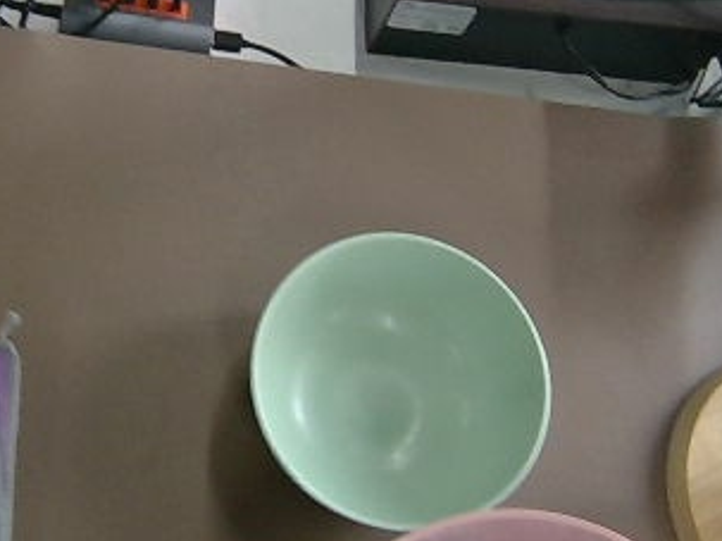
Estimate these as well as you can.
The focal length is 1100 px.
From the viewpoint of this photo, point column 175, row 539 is 19.4in away.
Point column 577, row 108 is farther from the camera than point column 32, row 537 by 6.6in.
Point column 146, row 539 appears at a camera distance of 19.3in.
